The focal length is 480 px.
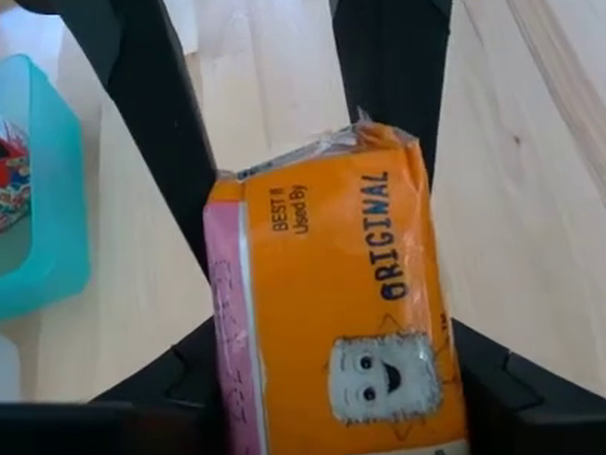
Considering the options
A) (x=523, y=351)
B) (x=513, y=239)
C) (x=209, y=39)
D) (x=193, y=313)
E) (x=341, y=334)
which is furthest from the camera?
(x=209, y=39)

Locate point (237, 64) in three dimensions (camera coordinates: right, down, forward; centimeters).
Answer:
(-5.4, -13.3, 38.9)

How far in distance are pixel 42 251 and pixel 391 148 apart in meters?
0.28

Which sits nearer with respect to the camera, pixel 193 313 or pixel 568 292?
pixel 568 292

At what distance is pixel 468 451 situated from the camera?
0.207ft

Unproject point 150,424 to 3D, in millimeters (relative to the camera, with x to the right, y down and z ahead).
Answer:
(-13, 17, 40)

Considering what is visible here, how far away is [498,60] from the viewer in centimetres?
33.3

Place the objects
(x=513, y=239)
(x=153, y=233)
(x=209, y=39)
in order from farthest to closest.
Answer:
(x=209, y=39), (x=153, y=233), (x=513, y=239)

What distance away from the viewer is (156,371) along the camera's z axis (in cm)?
6.6

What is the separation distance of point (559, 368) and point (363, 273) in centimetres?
23.7

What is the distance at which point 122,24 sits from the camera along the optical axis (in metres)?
0.07

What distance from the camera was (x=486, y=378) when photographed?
67 mm

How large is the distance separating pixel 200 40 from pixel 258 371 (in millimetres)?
401

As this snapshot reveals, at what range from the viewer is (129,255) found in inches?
13.51

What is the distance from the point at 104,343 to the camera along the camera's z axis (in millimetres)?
321

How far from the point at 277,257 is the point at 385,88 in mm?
32

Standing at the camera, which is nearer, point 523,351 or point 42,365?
point 523,351

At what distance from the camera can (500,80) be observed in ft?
1.07

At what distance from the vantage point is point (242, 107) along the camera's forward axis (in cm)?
37.1

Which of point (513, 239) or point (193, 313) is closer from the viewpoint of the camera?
point (513, 239)

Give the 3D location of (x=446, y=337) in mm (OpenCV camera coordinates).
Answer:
(19, 15, 64)

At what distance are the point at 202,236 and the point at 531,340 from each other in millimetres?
239
